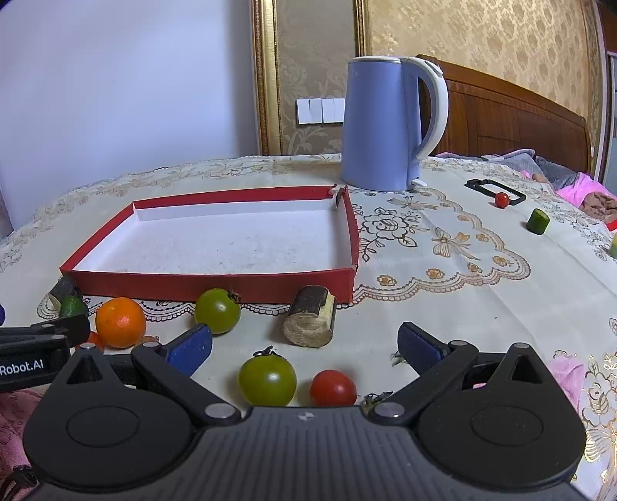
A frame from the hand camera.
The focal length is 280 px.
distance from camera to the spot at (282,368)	0.152 m
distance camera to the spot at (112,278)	0.225 m
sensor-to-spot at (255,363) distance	0.152 m
